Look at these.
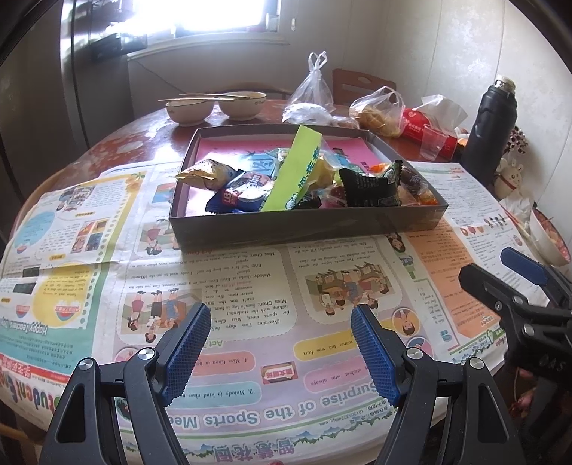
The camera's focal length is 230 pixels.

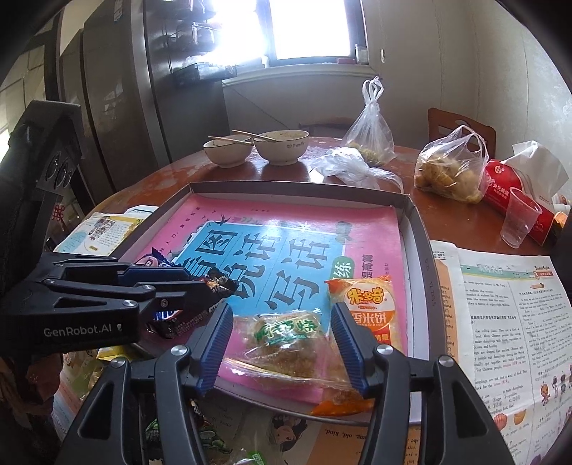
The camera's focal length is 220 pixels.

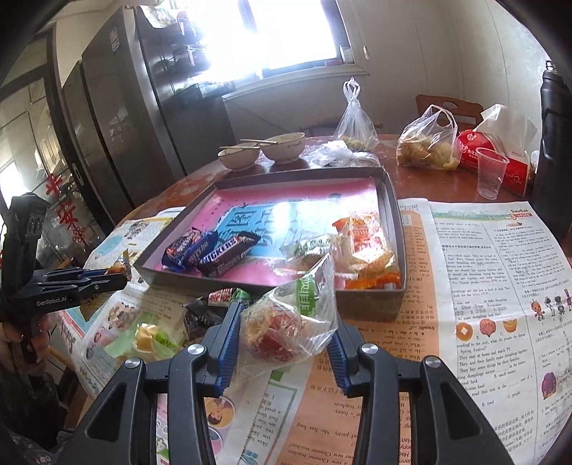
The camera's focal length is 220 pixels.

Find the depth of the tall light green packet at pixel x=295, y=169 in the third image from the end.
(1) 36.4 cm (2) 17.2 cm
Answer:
2
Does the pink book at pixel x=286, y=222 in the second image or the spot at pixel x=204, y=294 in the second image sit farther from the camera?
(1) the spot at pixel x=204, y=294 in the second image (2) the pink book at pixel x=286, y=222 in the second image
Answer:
2
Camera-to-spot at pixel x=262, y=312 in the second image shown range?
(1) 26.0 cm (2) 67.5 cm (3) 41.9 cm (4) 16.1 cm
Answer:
4
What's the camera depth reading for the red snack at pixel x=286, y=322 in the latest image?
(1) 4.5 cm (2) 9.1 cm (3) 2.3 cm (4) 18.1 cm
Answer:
2
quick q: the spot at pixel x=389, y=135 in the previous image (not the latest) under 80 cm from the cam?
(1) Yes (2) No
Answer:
1
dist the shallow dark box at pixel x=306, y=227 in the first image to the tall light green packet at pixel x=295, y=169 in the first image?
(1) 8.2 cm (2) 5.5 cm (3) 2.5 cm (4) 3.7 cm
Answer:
2
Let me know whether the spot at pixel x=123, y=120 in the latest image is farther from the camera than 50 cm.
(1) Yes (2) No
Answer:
1
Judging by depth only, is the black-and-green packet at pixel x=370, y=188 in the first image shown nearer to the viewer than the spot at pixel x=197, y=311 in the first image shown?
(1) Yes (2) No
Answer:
2
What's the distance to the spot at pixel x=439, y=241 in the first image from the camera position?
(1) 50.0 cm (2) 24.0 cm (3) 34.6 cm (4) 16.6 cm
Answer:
2
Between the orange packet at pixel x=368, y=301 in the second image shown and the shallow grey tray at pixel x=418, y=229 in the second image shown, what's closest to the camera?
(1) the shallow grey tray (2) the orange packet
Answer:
2
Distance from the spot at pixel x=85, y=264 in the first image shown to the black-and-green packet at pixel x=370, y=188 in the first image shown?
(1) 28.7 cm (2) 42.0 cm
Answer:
1
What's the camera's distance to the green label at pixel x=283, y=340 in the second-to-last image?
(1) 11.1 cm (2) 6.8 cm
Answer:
1
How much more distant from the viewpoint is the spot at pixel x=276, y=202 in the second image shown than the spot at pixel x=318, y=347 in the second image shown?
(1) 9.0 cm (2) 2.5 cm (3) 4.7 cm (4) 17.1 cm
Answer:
4
